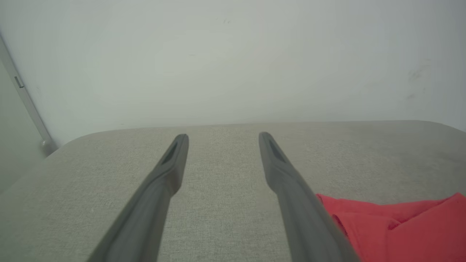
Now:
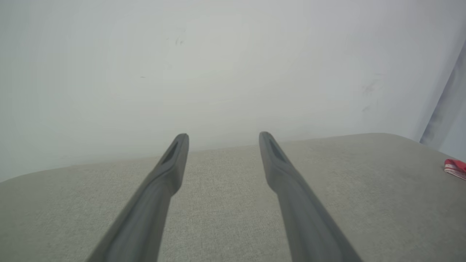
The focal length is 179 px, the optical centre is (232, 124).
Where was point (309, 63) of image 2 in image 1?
[353, 44]
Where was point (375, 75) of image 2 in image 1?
[425, 59]
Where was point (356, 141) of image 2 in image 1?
[396, 123]
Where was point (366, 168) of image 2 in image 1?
[404, 147]
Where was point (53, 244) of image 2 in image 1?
[136, 177]
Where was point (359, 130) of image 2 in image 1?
[401, 117]
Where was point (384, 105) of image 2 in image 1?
[432, 93]
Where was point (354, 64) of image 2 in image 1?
[402, 46]
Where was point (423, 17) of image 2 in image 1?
out of view
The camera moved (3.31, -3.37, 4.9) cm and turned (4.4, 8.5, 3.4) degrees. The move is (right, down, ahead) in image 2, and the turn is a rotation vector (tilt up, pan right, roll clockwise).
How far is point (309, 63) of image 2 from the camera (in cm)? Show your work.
In image 1: (353, 44)
Lens distortion: small
With the camera's turn undone = (353, 44) rotated by (-4.4, -8.5, -3.4) degrees = (311, 60)
Shift in y = 60 − 63 = -3 px, too small to triangulate
Estimated depth ≈ 60.4 cm
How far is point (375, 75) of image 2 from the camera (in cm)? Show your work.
In image 1: (425, 59)
Lens distortion: too large to triangulate
Estimated depth ≈ 69.8 cm
